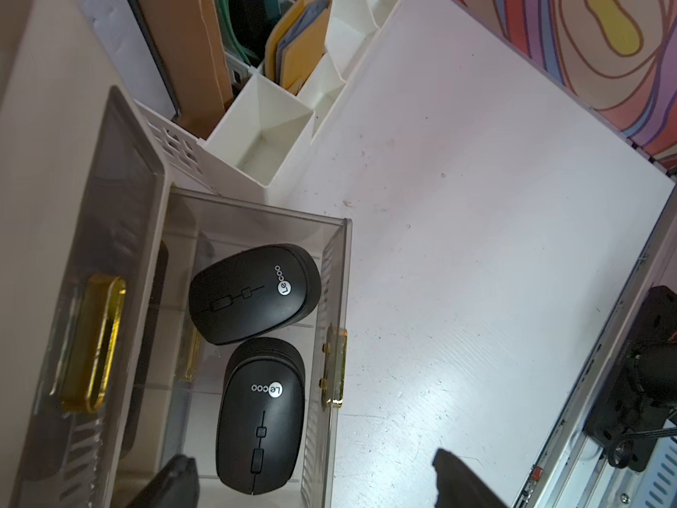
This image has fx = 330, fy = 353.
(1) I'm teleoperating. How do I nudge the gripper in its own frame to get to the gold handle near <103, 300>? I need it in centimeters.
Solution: left by 8.3cm, up by 2.5cm and forward by 5.3cm
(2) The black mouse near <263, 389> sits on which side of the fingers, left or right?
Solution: left
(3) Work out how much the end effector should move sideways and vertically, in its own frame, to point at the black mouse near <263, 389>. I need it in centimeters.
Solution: left by 3.4cm and down by 7.6cm
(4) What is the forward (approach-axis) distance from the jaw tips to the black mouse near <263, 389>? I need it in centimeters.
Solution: 11.4cm
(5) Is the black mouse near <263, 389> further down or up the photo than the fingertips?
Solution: up
